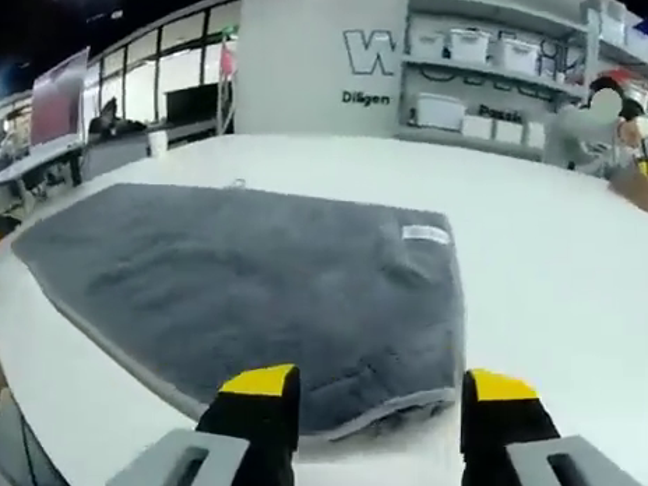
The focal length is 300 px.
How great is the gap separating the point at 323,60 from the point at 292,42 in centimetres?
38.2

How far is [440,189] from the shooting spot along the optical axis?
0.57m

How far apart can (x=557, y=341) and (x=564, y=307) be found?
0.06 m

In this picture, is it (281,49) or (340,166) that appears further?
(281,49)

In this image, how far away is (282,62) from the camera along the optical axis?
240.7 cm

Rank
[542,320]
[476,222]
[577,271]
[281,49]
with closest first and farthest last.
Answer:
[542,320] → [577,271] → [476,222] → [281,49]

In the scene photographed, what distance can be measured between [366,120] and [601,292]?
2.46 m

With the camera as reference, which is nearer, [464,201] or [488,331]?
[488,331]

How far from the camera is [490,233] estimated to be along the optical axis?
14.31 inches

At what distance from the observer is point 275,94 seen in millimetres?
2574

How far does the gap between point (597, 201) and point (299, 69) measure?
2.59 metres

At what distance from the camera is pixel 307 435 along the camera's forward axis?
5.24 inches

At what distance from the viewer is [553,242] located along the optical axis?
1.067 ft

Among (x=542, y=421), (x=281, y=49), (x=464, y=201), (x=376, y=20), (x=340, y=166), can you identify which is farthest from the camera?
(x=281, y=49)

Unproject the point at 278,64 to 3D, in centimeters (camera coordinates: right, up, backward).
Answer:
(-49.1, 167.4, -243.1)

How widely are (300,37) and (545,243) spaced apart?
2761mm

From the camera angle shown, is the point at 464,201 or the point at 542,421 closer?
the point at 542,421

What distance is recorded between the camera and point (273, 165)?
2.872 feet

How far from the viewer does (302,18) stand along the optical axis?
216.5 centimetres

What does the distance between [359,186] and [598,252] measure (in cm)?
46.9

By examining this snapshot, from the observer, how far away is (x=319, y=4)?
6.752 ft

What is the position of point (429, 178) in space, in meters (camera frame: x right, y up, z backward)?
(0.249, 0.156, -0.663)

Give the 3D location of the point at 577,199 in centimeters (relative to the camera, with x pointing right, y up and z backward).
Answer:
(61.1, 10.7, -52.0)
